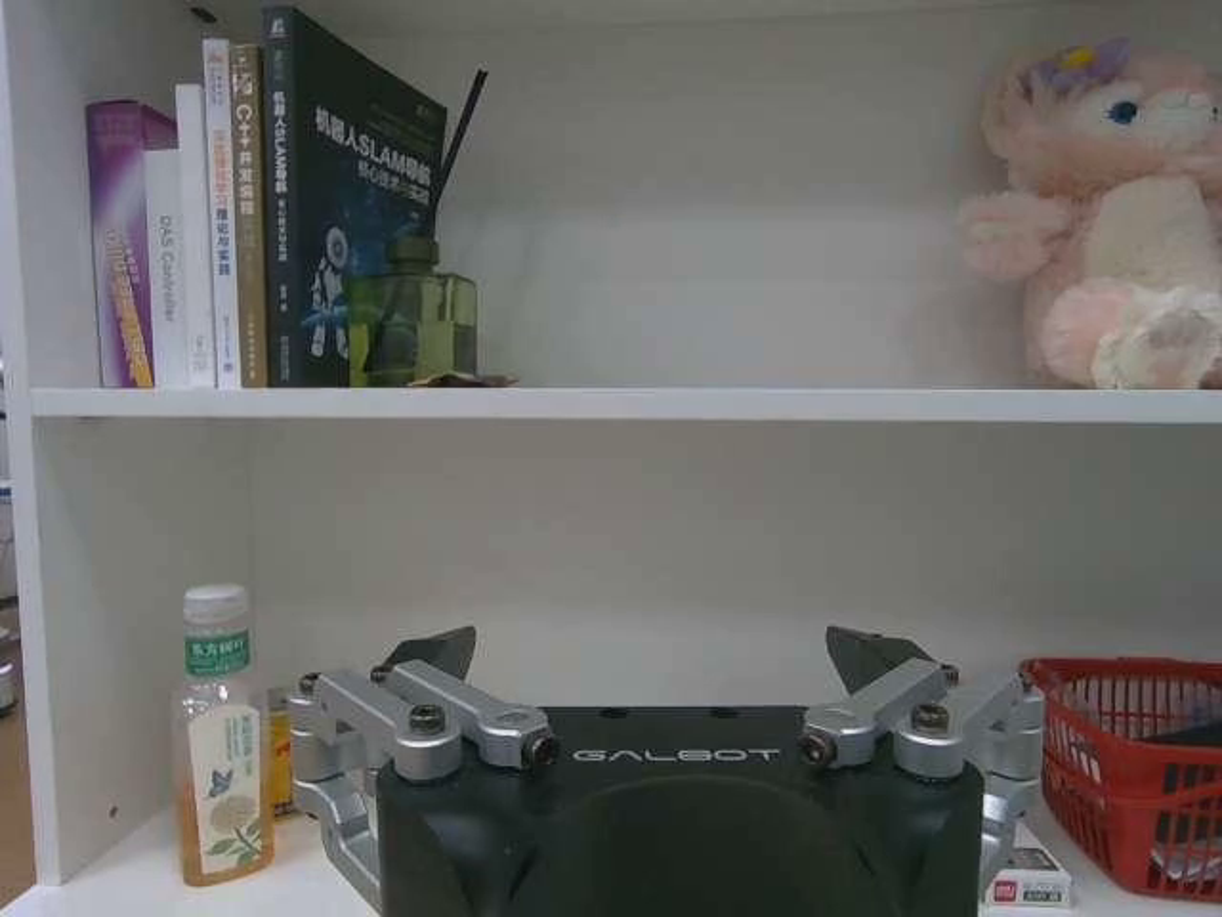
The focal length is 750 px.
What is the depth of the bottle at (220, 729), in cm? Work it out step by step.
Physical size ≈ 20.8 cm
Endpoints: (216, 585), (226, 879)
Size in the image = √((226 - 216)² + (879 - 585)²) = 294 px
Distance = focal length × physical size / size in the image = 750 × 20.8 / 294 = 53.1 cm
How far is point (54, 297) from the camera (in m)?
0.509
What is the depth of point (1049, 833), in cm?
59.0
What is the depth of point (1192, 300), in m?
0.427
